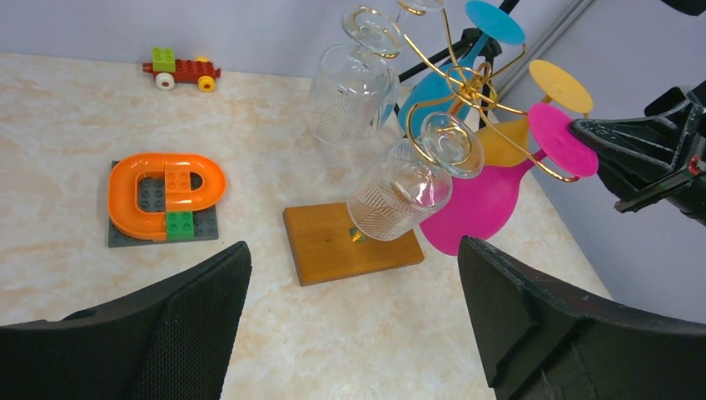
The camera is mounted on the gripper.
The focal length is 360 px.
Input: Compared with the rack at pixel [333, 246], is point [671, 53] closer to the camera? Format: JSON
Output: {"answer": false}
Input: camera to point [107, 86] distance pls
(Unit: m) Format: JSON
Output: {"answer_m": 0.558}
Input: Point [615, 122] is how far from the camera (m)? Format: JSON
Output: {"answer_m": 0.316}
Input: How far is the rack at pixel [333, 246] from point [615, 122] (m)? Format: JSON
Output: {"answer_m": 0.375}
